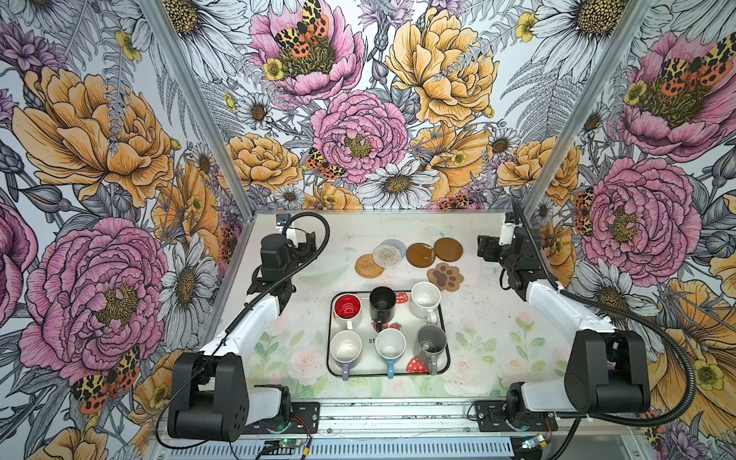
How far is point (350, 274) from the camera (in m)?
1.048
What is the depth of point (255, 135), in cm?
102.3
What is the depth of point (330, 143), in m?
1.041
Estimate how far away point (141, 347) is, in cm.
70.0
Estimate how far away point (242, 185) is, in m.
1.184
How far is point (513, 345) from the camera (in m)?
0.885
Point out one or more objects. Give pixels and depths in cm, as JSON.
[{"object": "grey mug", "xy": [431, 339], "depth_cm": 85.2}, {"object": "black mug", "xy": [382, 299], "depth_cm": 92.1}, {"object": "white tray with strawberries", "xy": [355, 345], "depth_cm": 85.4}, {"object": "red interior mug", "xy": [347, 306], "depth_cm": 93.2}, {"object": "white mug blue handle", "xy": [390, 345], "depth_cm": 85.8}, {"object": "white mug purple handle", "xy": [346, 346], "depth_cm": 86.0}]
